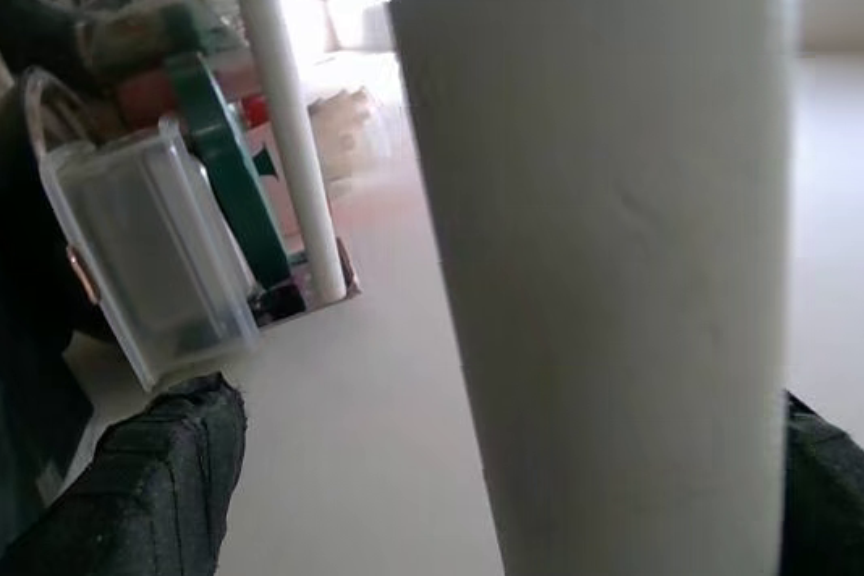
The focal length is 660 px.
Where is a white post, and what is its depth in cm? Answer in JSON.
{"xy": [597, 93], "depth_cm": 5.5}
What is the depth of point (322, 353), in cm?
79.0
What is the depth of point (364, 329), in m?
0.815
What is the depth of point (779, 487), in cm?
6.9
